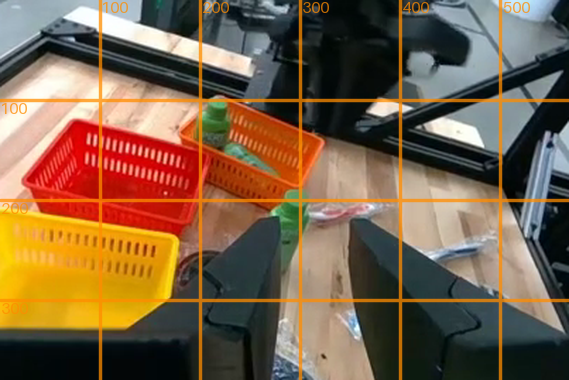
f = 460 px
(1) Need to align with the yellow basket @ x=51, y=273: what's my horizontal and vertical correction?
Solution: left 20.2 centimetres; down 16.5 centimetres
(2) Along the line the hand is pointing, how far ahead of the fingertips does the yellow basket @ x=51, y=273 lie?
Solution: 24.0 centimetres
